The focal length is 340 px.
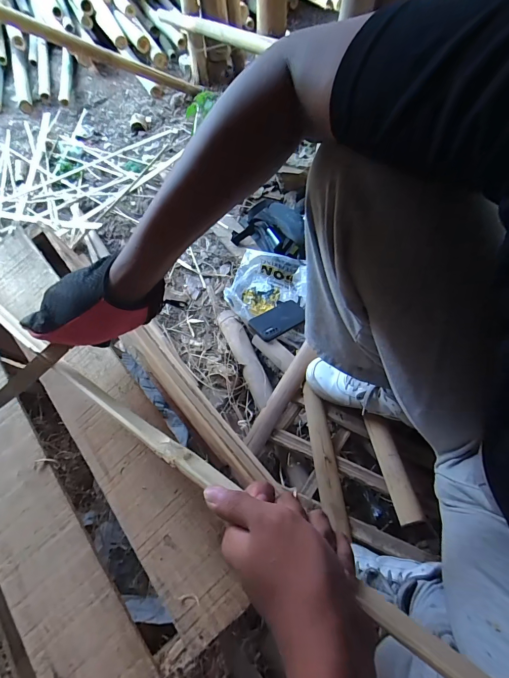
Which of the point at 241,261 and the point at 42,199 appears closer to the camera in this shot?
the point at 241,261

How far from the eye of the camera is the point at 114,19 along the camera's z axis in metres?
1.519

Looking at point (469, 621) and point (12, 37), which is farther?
point (12, 37)

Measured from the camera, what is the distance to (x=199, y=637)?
0.289 metres

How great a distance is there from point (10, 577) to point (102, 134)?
1621mm

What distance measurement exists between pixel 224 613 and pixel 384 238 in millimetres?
355

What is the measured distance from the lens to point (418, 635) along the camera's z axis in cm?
20.1

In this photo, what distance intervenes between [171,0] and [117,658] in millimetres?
2431

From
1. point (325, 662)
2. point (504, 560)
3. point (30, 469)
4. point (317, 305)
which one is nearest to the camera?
point (325, 662)

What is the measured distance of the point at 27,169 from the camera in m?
1.283

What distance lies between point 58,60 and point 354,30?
6.977 feet

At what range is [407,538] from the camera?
2.138ft

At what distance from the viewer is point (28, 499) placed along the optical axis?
0.360 metres

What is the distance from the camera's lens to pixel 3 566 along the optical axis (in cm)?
33.9

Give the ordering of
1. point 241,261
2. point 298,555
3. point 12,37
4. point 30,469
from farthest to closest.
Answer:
point 12,37, point 241,261, point 30,469, point 298,555

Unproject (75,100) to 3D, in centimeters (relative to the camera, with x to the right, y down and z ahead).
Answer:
(-81.9, -109.2, 154.7)

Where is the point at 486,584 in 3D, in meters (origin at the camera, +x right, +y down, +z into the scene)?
(0.207, 0.220, 0.303)

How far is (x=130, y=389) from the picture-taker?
0.391m

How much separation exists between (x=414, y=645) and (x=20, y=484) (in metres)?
0.387

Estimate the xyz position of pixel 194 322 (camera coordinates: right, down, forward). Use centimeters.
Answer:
(-16.9, -4.6, 94.6)

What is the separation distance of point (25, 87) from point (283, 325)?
1.769m

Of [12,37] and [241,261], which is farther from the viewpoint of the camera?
[12,37]

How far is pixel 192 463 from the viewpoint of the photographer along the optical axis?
0.923ft
